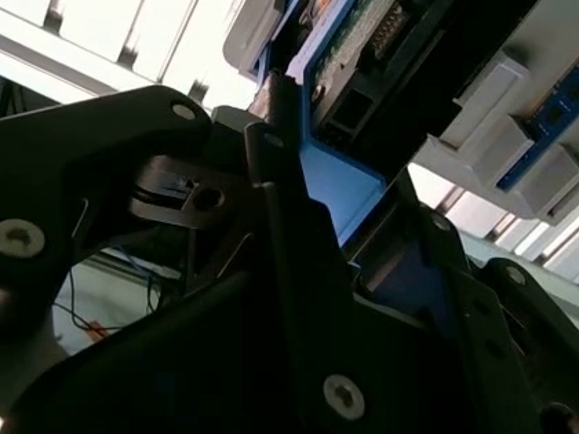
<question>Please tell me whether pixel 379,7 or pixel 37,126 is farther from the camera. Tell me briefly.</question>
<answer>That would be pixel 379,7.</answer>
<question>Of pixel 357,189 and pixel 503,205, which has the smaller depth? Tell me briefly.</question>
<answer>Pixel 357,189 is closest.</answer>
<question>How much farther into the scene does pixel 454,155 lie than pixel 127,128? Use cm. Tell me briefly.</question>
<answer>Approximately 19.3 cm.</answer>
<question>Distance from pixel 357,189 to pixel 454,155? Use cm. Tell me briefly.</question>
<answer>17.3 cm</answer>
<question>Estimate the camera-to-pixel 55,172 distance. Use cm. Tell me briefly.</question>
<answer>Around 7.9 cm.</answer>
